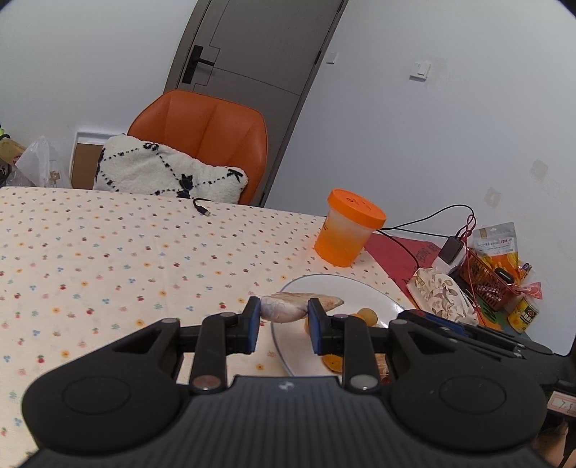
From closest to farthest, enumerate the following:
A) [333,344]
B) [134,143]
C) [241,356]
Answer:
[333,344]
[241,356]
[134,143]

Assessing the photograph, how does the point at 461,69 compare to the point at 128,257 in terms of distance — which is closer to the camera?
the point at 128,257

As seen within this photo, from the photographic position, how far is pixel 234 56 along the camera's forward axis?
125.2 centimetres

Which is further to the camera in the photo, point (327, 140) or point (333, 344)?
point (327, 140)

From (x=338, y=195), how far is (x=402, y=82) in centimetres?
94.3

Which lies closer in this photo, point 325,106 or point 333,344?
point 333,344

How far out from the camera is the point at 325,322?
0.375ft

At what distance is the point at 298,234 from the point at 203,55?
1.32 metres

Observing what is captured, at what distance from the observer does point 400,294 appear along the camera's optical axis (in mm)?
417

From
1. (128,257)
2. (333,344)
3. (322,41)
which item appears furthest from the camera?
(322,41)

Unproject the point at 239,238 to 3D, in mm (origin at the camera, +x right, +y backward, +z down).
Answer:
(-70, -401, -4)

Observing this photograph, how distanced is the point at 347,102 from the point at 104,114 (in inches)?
53.05

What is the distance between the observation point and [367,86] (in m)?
1.14

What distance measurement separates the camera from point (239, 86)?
137.9cm

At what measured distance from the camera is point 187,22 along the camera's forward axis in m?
1.02

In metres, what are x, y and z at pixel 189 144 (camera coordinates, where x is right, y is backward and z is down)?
(-0.315, -0.799, -0.314)

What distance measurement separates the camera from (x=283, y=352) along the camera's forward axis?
0.21m

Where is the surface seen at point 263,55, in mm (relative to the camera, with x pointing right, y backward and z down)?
(-130, -1311, -1095)

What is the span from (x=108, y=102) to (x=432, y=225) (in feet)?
5.54

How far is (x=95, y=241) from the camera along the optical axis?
10.54 inches

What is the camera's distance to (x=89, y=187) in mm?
1203

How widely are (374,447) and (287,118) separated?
180.1 cm

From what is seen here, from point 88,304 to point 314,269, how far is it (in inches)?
12.13
